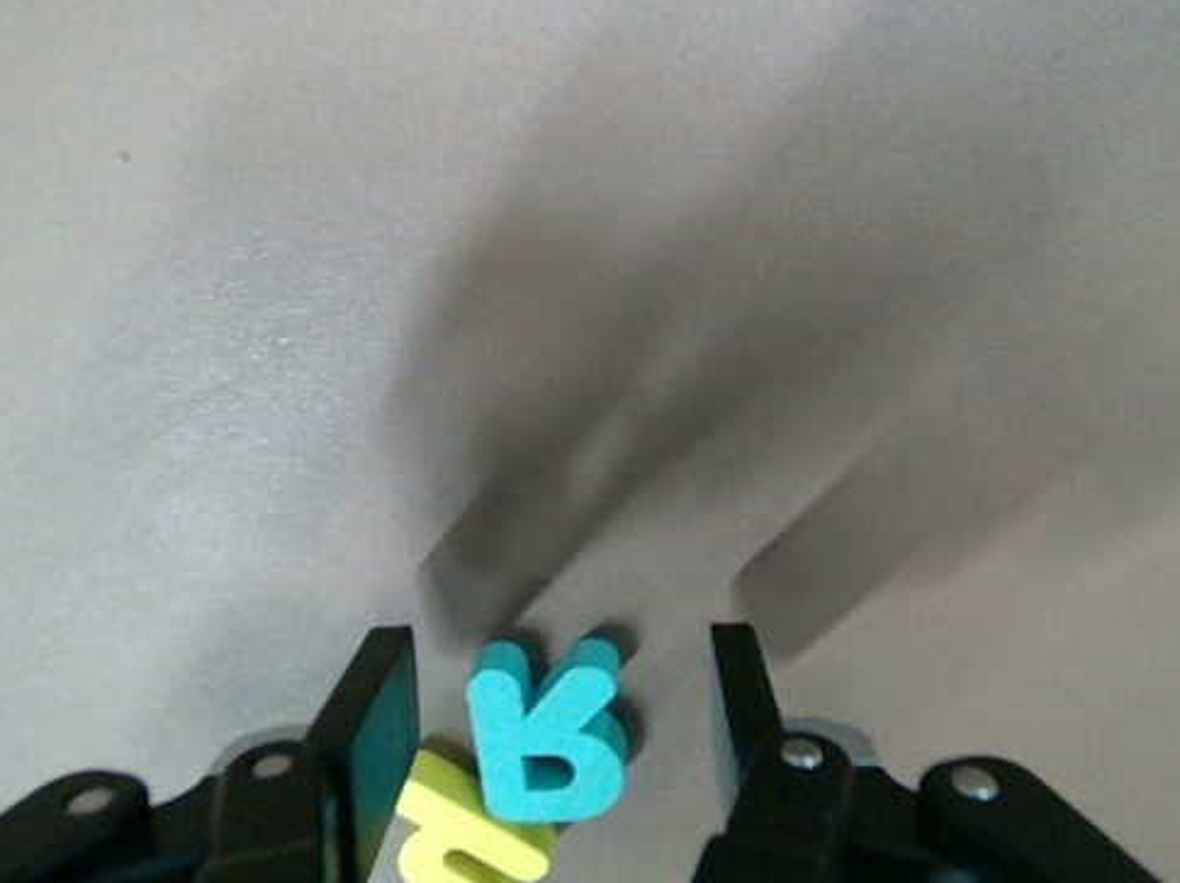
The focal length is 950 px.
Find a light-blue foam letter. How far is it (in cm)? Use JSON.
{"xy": [551, 745], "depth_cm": 16.2}
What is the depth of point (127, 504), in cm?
16.0
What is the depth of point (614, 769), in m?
0.164
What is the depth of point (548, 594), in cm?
16.2
